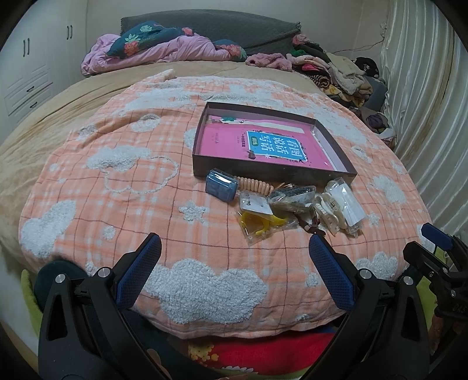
Operator: Looking at the small blue case at (221,185), how wide is it?
Robot: About 44mm
Operator: Estimate how far the blanket at (184,48) lies from the shallow dark box at (268,172) in the physical scene.
Robot: About 1461mm
Operator: Which one is closer to the lens, the shallow dark box at (268,172) or the blanket at (184,48), in this image?
Robot: The shallow dark box
Operator: Depth reading at the small blue case at (221,185)?
Robot: About 241mm
